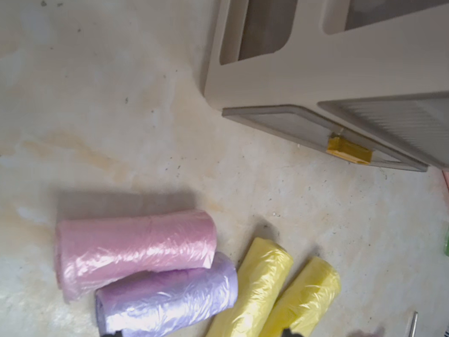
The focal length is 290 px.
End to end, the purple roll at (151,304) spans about 9.7cm.
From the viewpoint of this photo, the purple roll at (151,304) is 17.6cm away.
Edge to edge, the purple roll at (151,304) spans 3.7cm.
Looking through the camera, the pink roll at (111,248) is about 15.8cm away.
